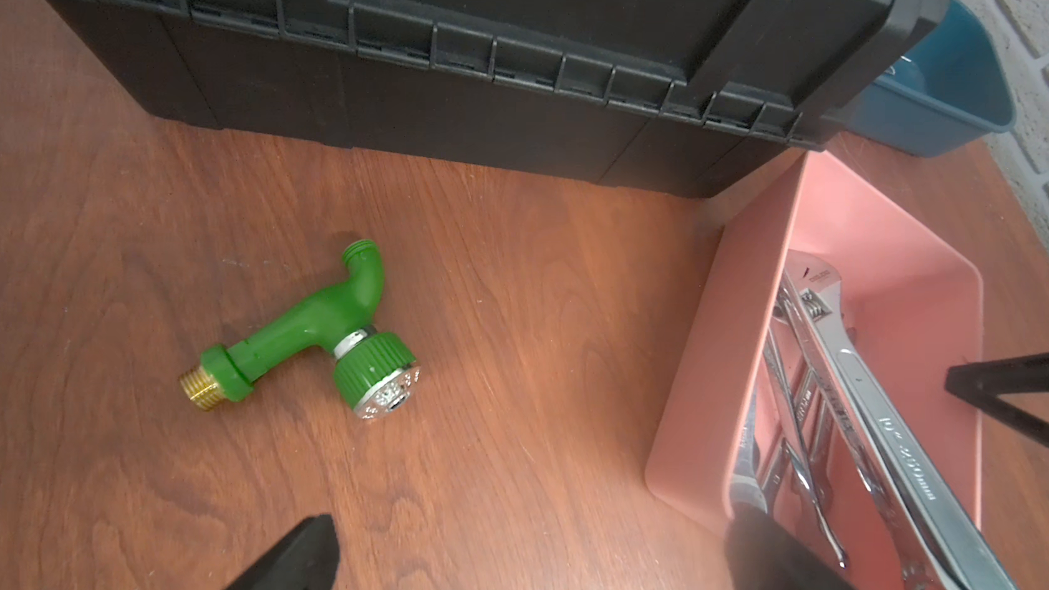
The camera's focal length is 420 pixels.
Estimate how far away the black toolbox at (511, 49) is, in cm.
19.8
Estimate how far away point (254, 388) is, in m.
0.217
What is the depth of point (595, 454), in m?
0.259
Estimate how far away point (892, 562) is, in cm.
23.1
